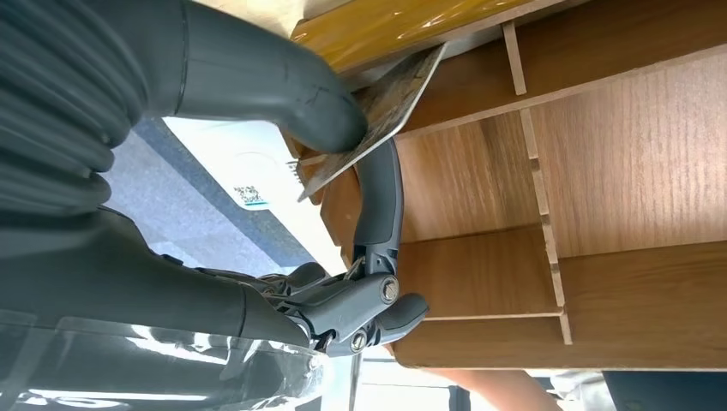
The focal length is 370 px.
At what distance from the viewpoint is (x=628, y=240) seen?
0.20 meters

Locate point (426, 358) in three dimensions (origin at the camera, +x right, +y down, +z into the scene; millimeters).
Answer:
(39, 89, 222)

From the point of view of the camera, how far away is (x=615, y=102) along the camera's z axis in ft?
0.54

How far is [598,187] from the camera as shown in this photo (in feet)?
0.62

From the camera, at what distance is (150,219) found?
1749 mm

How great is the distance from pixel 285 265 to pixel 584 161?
1.88m

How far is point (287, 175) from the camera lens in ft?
0.85

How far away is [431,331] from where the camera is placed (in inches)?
9.03

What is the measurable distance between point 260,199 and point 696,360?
26.9cm

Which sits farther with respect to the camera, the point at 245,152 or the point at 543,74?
the point at 245,152

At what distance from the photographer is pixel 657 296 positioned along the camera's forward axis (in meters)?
0.19

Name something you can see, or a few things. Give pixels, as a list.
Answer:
- card [387, 102]

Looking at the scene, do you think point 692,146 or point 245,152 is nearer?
point 692,146

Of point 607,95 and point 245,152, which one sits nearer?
point 607,95

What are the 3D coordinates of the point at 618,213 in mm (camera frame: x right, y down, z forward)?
(136, 2, 194)

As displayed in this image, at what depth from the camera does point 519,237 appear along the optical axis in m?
0.21

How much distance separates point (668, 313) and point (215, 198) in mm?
1586

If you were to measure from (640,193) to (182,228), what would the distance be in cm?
188.2
